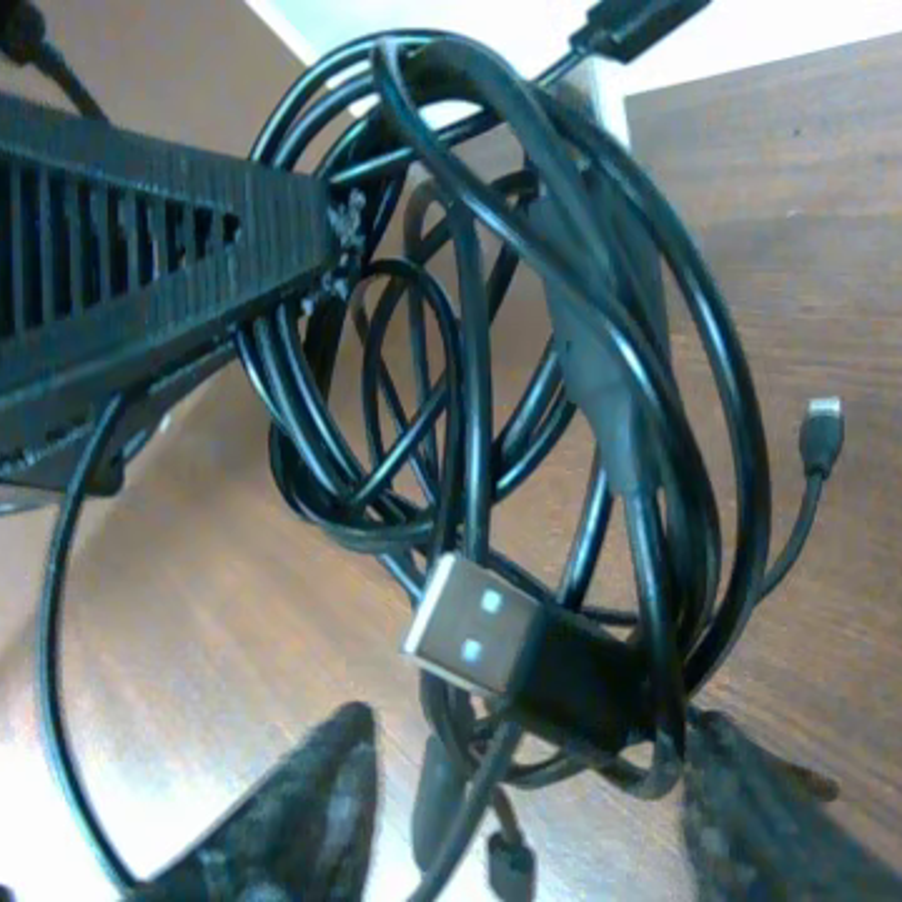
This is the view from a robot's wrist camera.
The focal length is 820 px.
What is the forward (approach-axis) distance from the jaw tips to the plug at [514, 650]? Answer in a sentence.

The fingertips would draw level with the plug at [514, 650] after a forward move of 0.014 m.

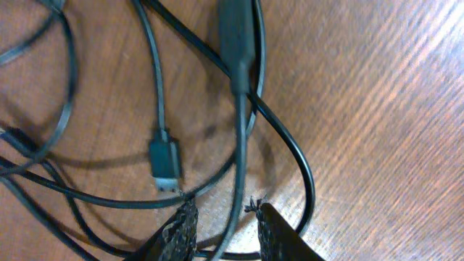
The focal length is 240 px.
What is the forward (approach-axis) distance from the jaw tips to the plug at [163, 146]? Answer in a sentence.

The fingertips would draw level with the plug at [163, 146] after a forward move of 0.017 m.

